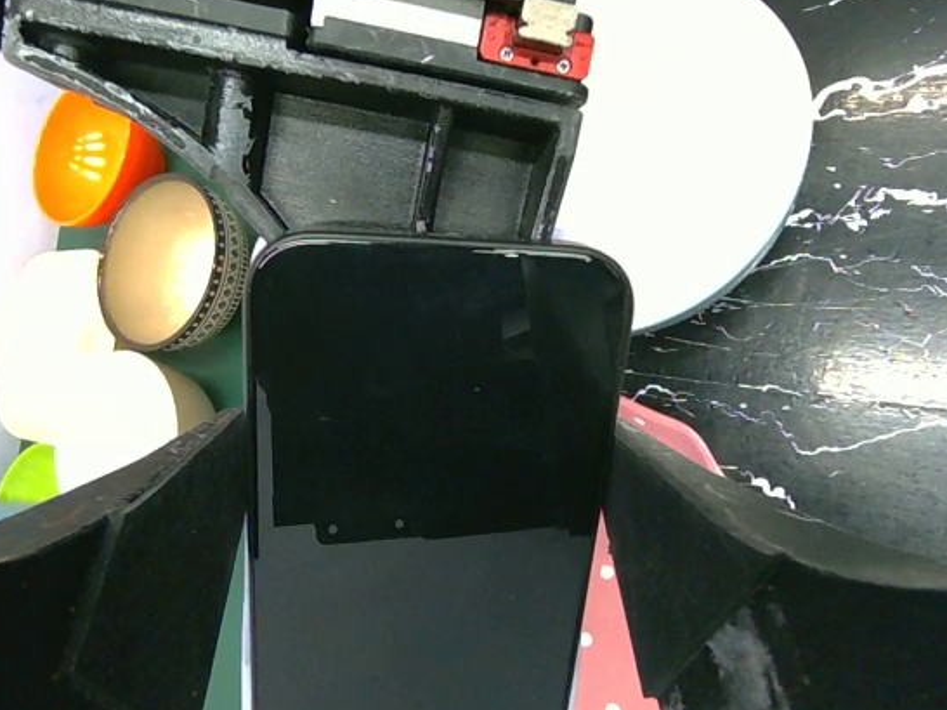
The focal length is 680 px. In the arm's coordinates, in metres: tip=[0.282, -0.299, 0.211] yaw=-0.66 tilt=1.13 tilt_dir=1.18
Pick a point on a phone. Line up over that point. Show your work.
Phone: at (432, 391)
Where the gripper would land: (429, 432)
Error right in the picture ~ 0.016 m
Error up in the picture ~ 0.006 m
Picture right, in the arm's axes = (cos(yaw), sin(yaw)) = (cos(-0.66), sin(-0.66)) = (0.790, -0.613)
Picture up, in the arm's axes = (-sin(yaw), cos(yaw)) = (0.613, 0.790)
Move = error right * picture right + error up * picture up = 0.016 * (0.790, -0.613) + 0.006 * (0.613, 0.790) = (0.016, -0.005) m
New position = tip + move = (0.282, -0.299) + (0.016, -0.005) = (0.298, -0.304) m
Distance to move = sqrt(0.016**2 + (-0.005)**2) = 0.017 m
Lined up before moving (within 0.02 m)? 0.017 < 0.02, so yes
